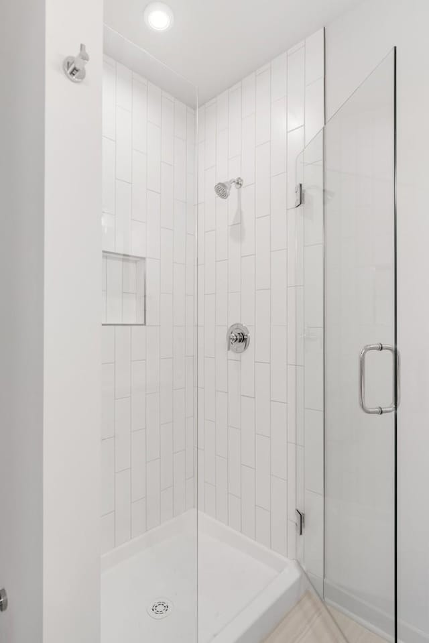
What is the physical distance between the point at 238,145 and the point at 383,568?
6.45 ft

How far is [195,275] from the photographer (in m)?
1.15

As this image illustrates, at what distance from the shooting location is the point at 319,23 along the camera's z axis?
1558 millimetres

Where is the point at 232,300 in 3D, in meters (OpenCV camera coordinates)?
(0.10, -0.12, 1.94)

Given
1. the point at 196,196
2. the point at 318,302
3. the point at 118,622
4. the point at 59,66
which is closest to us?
the point at 59,66

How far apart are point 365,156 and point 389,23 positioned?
649 millimetres

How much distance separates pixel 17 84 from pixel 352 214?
3.43 ft

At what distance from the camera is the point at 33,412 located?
2.32 ft

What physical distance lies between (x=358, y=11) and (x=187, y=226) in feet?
4.06

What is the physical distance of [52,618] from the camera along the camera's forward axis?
68cm

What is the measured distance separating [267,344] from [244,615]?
1.11 m

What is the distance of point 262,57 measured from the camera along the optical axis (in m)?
1.76

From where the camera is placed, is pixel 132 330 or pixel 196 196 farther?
pixel 196 196

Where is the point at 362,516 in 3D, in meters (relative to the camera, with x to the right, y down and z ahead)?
(0.50, 0.66, 1.19)

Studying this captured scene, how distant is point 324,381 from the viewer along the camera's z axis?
1440 mm

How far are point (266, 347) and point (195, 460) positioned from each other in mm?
780

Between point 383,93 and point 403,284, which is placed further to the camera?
point 403,284

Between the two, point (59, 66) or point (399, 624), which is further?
point (399, 624)

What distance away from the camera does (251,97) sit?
6.13ft

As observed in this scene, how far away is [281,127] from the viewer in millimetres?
1738

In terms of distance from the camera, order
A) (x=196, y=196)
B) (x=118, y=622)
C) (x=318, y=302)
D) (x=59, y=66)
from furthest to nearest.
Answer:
1. (x=318, y=302)
2. (x=196, y=196)
3. (x=118, y=622)
4. (x=59, y=66)

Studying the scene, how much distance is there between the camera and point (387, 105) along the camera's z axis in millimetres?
1059

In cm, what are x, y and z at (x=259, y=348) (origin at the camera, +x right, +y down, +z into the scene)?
(23, 14, 183)
